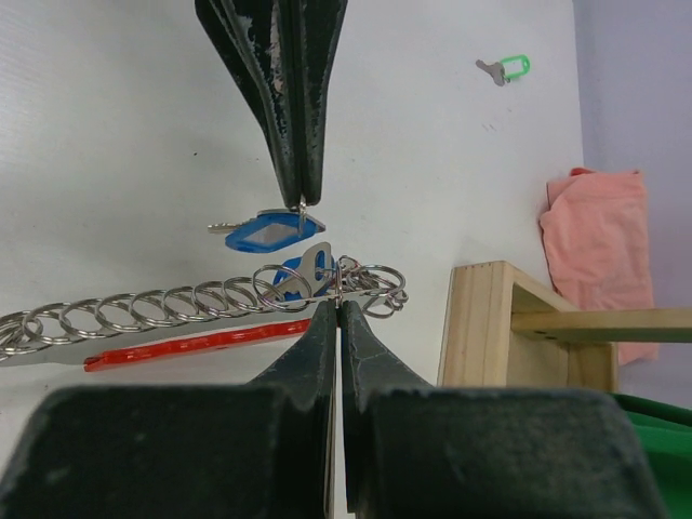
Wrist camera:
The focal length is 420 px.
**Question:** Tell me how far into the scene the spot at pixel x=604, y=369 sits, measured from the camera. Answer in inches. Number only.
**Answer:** 17.5

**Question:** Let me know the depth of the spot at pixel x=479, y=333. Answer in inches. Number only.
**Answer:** 12.7

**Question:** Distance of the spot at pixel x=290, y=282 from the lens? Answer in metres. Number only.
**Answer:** 0.152

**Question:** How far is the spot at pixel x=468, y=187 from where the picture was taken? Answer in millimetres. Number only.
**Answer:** 402

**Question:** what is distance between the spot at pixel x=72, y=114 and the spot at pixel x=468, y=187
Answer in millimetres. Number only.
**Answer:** 320

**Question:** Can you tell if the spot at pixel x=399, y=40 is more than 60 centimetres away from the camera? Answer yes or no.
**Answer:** No.

